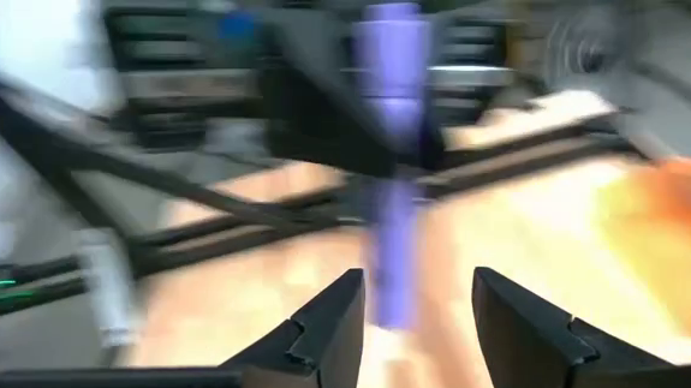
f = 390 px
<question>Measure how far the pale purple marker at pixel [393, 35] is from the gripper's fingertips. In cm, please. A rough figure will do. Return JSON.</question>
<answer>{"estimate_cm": 8}</answer>
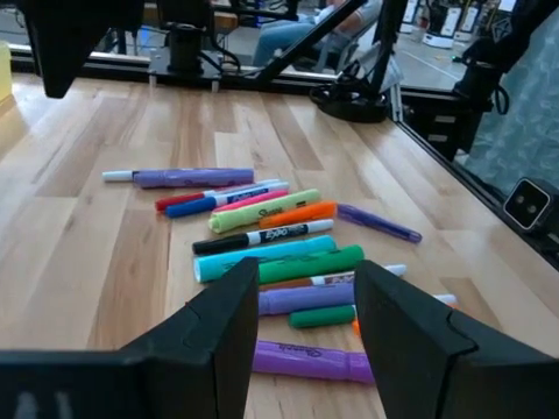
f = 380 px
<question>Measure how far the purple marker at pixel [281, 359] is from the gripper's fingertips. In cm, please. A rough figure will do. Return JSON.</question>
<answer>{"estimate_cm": 14}</answer>
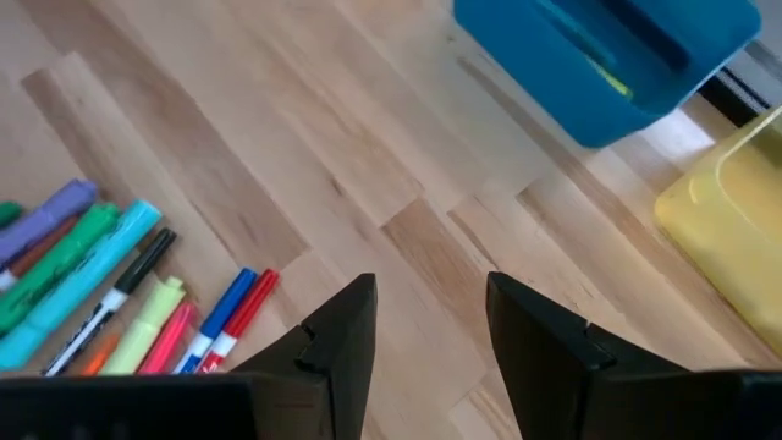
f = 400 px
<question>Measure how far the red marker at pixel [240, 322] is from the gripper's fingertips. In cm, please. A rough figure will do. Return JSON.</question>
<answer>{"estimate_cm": 18}</answer>
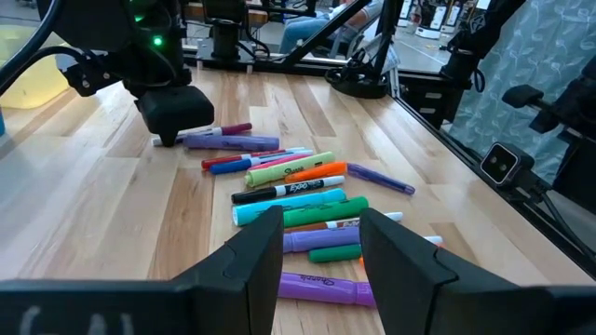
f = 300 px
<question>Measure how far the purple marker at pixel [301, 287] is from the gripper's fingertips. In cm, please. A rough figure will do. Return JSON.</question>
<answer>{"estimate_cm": 14}</answer>
